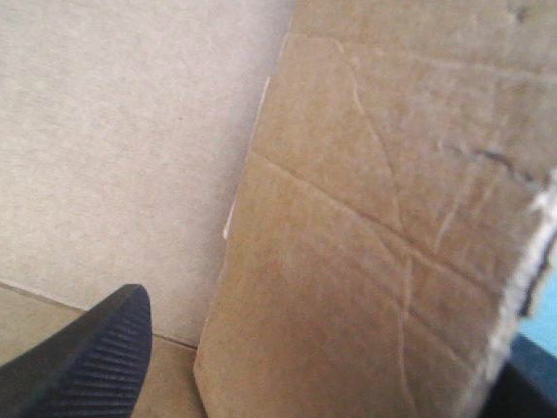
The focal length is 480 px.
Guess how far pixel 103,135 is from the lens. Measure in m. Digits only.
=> 0.187
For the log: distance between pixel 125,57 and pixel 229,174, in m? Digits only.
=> 0.057
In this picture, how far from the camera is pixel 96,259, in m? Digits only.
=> 0.199
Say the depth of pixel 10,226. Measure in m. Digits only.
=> 0.200
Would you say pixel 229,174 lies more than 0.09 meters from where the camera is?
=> Yes
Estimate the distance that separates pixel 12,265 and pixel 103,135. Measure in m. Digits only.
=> 0.069
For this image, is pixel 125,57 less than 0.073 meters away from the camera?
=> No
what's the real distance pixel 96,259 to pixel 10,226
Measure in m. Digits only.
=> 0.038
